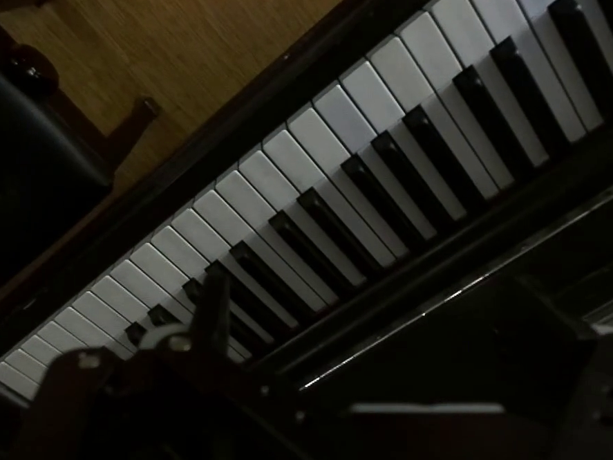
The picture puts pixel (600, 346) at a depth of 120 millimetres.
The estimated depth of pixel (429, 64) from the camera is 346 millimetres.
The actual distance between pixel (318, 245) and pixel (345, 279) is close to 40 millimetres.
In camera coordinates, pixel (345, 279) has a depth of 423 millimetres.
